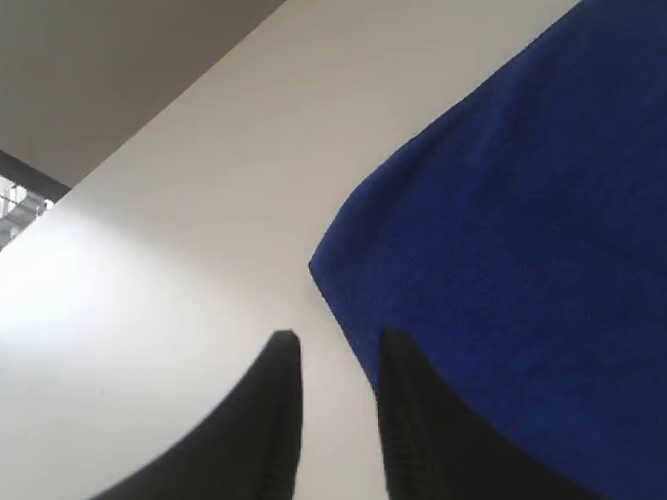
Of the spot at pixel (368, 248) and the spot at pixel (596, 445), the more distant from the viewpoint is the spot at pixel (368, 248).
Measured from the camera, the spot at pixel (626, 462) is 8.8 inches away.
The z-distance from the camera to the spot at pixel (543, 369) is 10.0 inches.
Between the spot at pixel (175, 484) and the spot at pixel (168, 140), the one more in the foreground is the spot at pixel (175, 484).
The camera's distance to the spot at pixel (95, 234) comes out to 21.7 inches.
